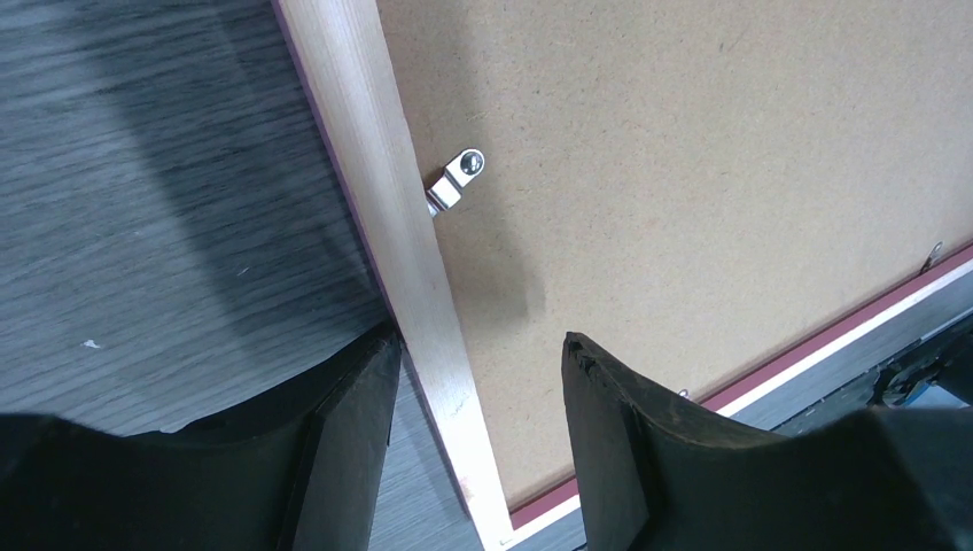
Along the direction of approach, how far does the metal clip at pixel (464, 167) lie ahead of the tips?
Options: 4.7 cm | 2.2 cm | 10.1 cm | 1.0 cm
2.2 cm
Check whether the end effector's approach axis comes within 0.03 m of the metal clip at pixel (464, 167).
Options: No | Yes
No
